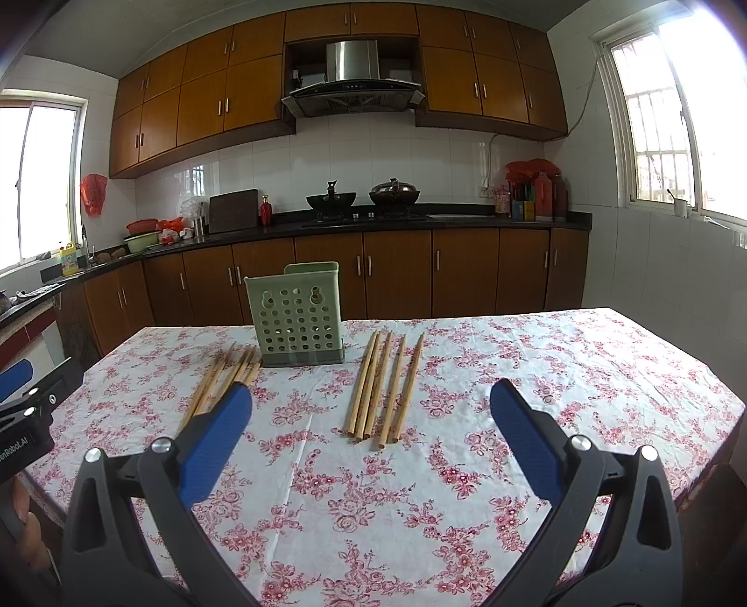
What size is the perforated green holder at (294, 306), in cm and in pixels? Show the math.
Real span ≈ 15.2 cm
Opposite edges: (290, 264), (297, 365)
Span in the image = √((297 − 290)² + (365 − 264)²) = 101 px
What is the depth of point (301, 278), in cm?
36.5
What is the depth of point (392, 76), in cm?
162.8
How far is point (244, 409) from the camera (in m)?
0.108
